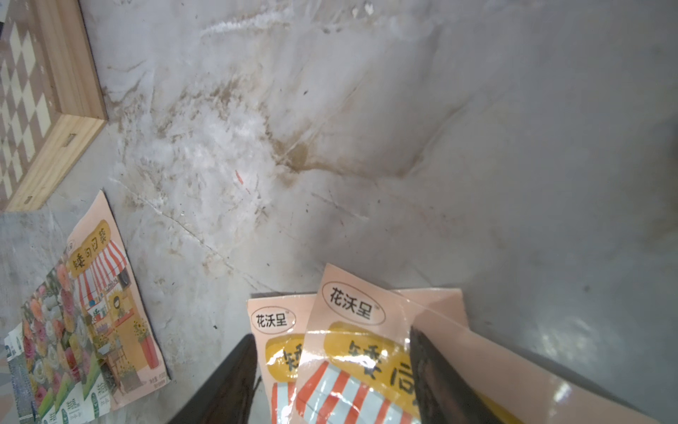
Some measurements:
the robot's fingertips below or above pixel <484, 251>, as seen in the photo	Below.
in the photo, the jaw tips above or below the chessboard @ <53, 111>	Below.
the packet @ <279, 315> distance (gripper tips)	4.7cm.
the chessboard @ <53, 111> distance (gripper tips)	26.3cm.
